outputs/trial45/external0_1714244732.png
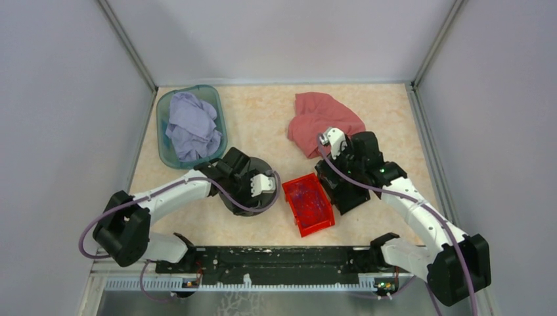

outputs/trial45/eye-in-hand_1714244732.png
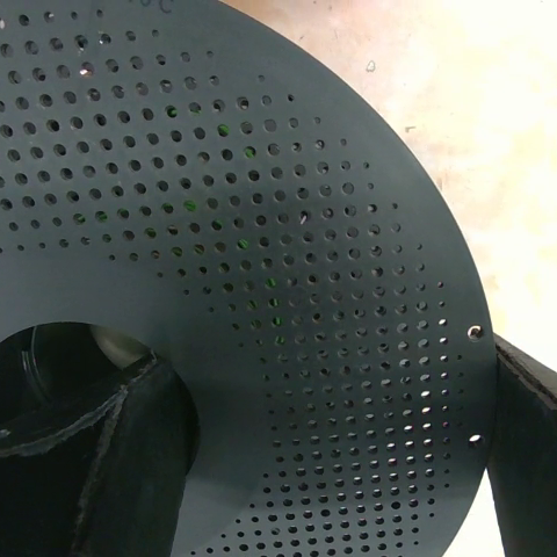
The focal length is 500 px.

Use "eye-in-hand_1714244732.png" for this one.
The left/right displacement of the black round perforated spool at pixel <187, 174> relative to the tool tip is 3.1 cm to the left.
